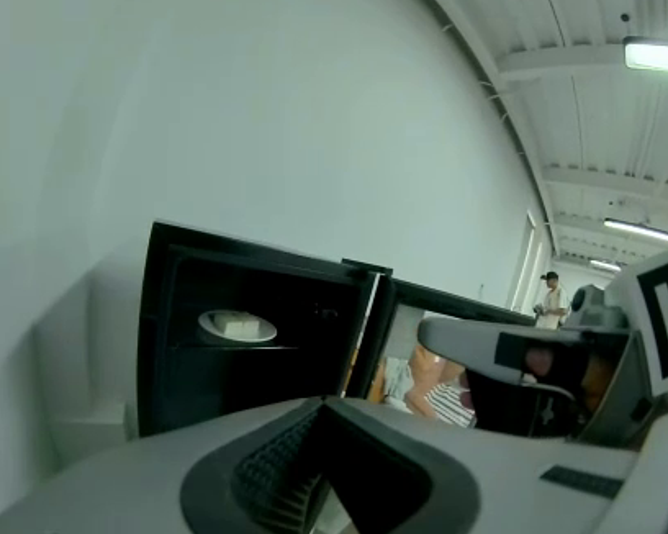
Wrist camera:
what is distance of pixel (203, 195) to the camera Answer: 26.1 in
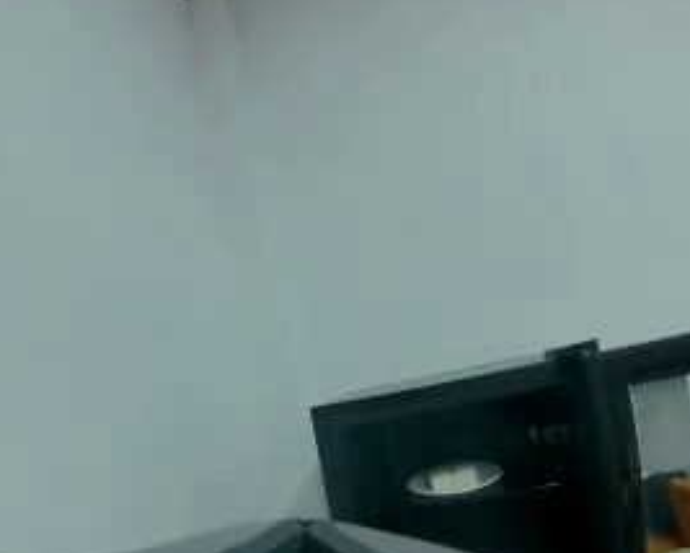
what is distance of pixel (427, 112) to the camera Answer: 42.2 in
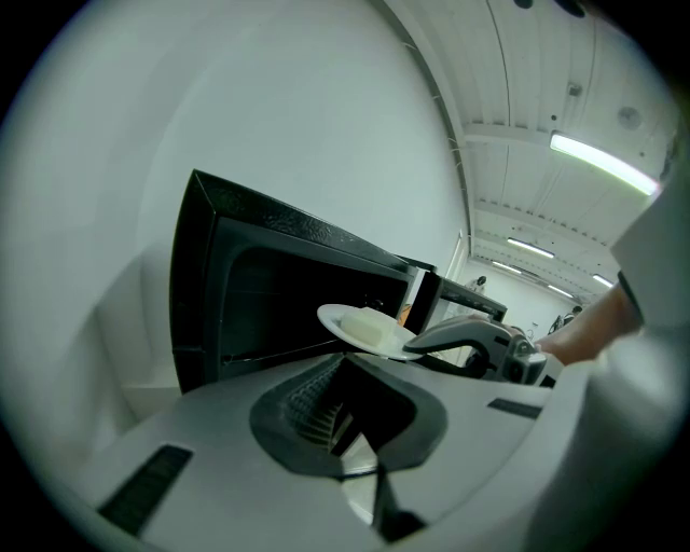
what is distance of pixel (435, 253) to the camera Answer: 80.0 in
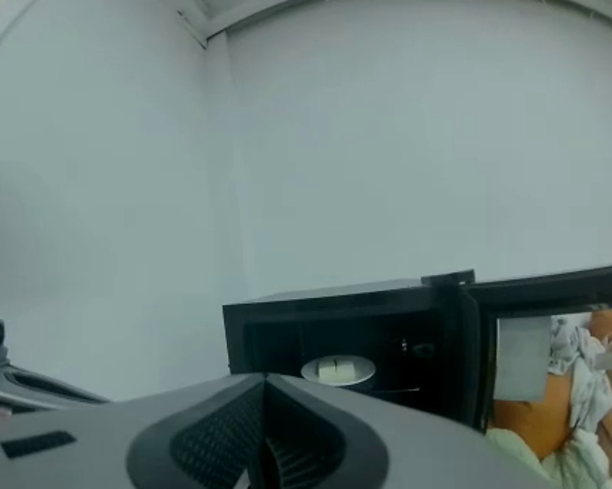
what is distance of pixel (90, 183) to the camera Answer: 16.0 in
